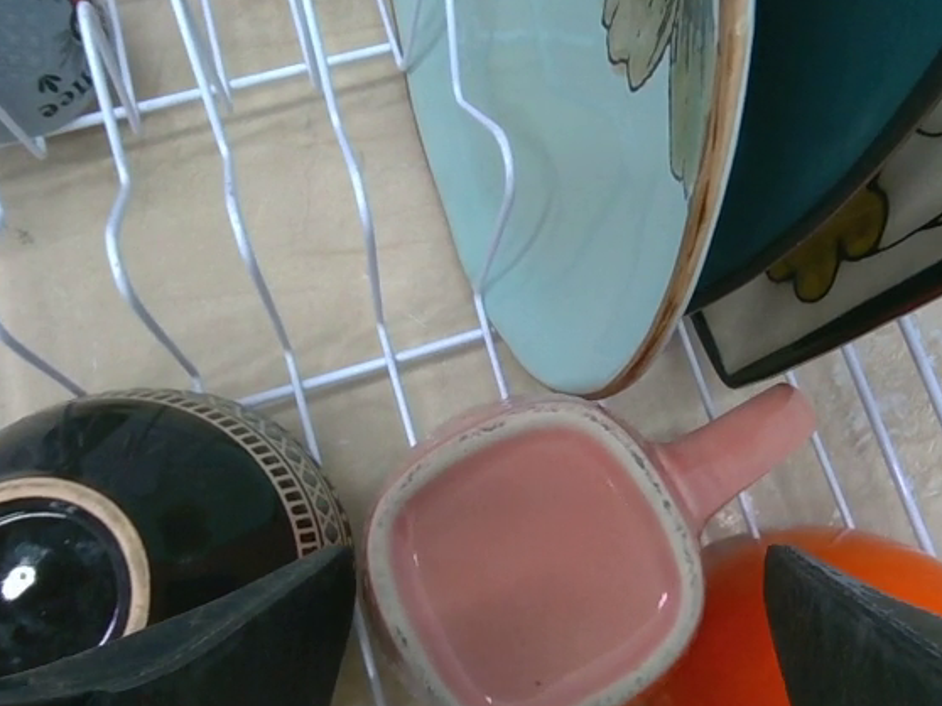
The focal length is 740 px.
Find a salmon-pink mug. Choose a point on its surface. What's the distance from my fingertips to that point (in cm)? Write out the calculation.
Where the fingertips would meet: at (556, 560), depth ≈ 14.6 cm
Salmon-pink mug: at (532, 580), depth ≈ 11.9 cm
Forward = object depth - fingertip depth = 11.9 - 14.6 = -2.7 cm
Right of the fingertips ≈ -0.4 cm
Down from the fingertips ≈ -0.4 cm
Straight-line distance = sqrt(forward^2 + right^2 + down^2) = sqrt((-2.7)^2 + (-0.4)^2 + (-0.4)^2) = 2.8 cm
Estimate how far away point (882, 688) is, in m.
0.094
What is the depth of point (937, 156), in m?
0.155
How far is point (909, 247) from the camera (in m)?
0.161
